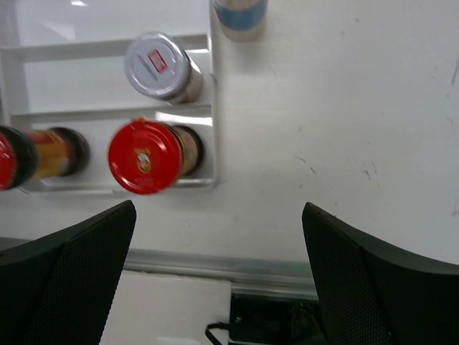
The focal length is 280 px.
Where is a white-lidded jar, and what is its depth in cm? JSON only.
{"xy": [160, 70], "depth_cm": 27.0}
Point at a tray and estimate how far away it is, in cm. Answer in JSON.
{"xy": [62, 77], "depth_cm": 37.7}
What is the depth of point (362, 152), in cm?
35.8
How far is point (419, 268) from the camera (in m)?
0.065
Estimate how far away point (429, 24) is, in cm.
33.0
